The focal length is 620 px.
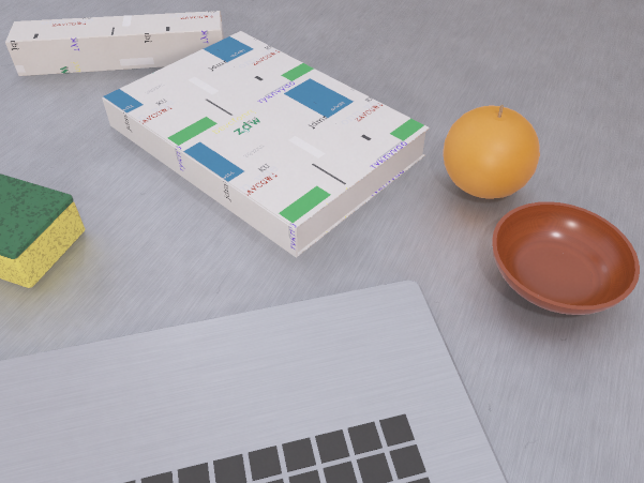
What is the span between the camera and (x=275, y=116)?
52.9 centimetres

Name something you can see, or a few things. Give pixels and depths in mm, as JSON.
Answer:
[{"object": "box", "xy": [110, 42], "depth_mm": 611}, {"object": "bowl", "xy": [565, 258], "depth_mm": 454}, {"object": "book", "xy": [268, 136], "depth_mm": 510}]

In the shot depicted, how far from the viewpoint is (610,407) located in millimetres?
376

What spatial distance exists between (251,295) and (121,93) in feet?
0.785

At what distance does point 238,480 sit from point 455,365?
0.479 ft

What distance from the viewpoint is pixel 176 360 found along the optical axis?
15.30 inches

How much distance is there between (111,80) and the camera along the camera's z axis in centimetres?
62.1

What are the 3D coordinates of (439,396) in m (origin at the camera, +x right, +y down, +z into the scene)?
(0.070, 0.093, 0.370)

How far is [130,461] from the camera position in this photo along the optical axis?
0.346 metres

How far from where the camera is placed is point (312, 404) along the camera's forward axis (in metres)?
0.367

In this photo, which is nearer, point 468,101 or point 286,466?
point 286,466

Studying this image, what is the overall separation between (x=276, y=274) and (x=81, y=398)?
150 millimetres

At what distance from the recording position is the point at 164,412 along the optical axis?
14.37 inches

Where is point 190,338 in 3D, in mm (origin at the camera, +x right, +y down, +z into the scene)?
(-83, 62, 399)

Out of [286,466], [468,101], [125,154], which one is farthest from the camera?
[468,101]

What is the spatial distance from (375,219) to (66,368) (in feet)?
0.792

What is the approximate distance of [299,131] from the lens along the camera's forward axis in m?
0.515
